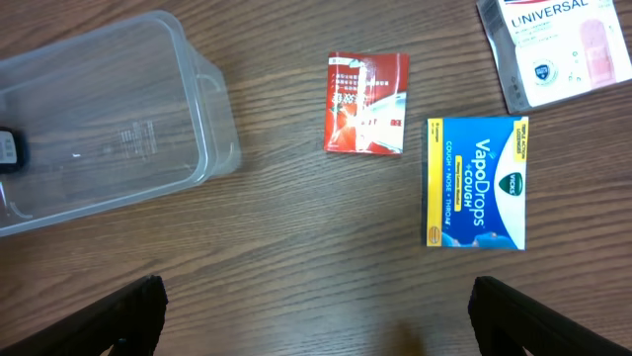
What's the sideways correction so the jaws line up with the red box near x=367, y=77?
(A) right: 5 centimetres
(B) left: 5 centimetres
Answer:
(A) right: 5 centimetres
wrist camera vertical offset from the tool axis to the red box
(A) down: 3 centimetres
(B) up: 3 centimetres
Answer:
(B) up: 3 centimetres
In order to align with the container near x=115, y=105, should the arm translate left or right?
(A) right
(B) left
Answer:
(B) left
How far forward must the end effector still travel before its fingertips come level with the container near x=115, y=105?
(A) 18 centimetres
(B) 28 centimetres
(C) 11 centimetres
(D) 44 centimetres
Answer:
(B) 28 centimetres
